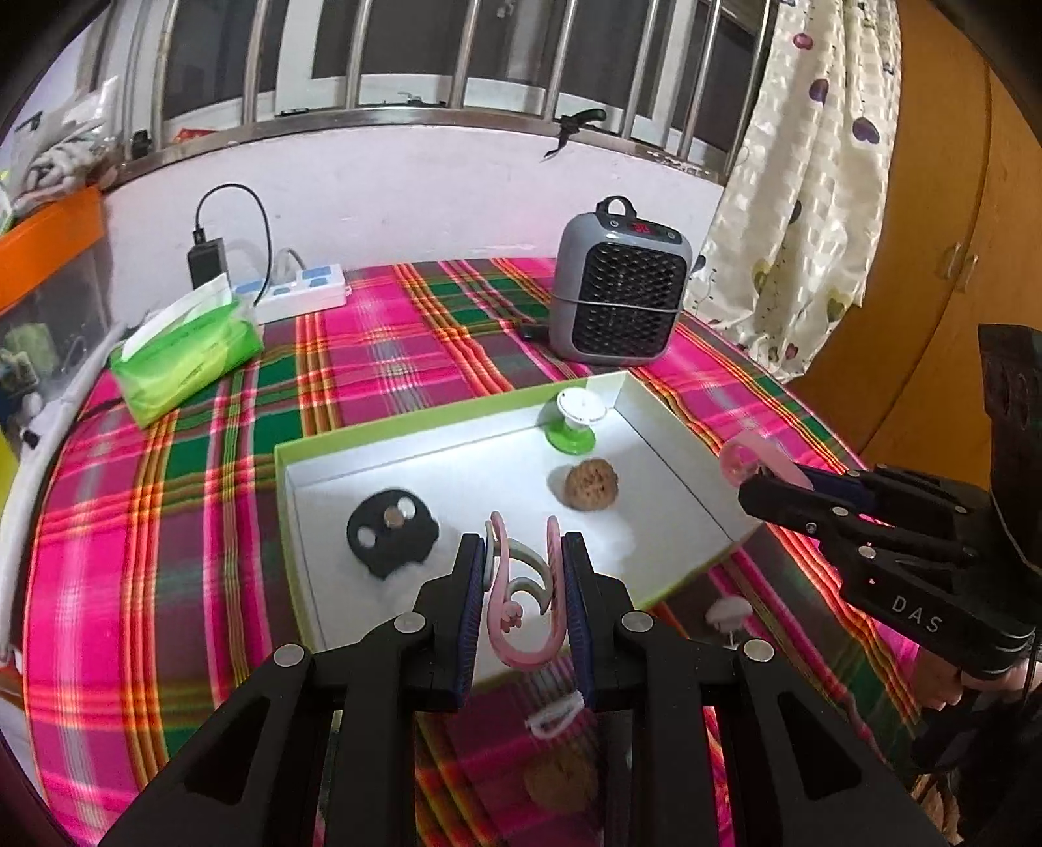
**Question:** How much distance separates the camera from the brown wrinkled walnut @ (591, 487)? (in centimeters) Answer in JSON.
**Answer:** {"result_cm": 21.5}

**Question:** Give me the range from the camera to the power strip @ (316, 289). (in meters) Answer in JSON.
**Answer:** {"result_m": 0.352}

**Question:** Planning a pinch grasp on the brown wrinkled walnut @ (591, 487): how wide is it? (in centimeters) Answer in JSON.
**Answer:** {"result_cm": 3.0}

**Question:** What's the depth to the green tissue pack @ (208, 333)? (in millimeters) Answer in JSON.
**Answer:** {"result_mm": 247}

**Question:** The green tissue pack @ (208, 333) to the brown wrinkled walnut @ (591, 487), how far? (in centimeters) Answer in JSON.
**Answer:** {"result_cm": 31.8}

